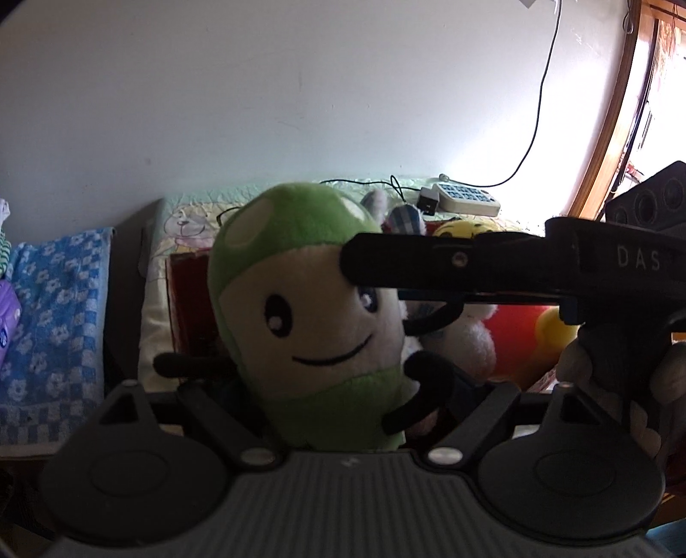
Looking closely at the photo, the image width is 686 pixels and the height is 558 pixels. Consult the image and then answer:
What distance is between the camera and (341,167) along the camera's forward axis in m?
0.692

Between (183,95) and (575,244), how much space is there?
613 mm

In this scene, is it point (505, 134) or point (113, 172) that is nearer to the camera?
point (113, 172)

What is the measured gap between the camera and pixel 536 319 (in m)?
0.217

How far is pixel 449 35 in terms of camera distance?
0.558 m

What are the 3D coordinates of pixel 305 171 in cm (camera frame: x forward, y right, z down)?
(66.1, -10.4, -24.9)

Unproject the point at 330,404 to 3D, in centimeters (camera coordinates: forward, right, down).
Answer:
(10.7, -0.8, 4.2)

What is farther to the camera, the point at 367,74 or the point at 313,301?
the point at 367,74

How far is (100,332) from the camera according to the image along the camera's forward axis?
0.299m

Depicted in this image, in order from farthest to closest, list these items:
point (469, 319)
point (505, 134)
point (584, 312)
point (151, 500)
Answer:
point (505, 134)
point (469, 319)
point (584, 312)
point (151, 500)

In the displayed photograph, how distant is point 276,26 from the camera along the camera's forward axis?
424mm

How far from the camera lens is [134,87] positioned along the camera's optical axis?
1.240 feet

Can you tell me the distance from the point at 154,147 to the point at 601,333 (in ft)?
2.177

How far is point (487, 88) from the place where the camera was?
70.1 cm

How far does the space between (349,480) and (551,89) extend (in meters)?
1.236

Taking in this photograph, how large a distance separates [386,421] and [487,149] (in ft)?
3.124

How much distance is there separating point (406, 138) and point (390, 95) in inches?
4.84

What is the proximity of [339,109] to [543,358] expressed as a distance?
1.968ft

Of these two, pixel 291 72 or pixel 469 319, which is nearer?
pixel 469 319

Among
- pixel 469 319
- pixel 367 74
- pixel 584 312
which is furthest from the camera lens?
pixel 367 74

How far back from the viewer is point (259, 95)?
0.506m

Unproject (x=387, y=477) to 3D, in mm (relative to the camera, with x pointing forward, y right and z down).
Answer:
(53, 6, 36)

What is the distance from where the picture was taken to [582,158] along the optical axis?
1.126 meters
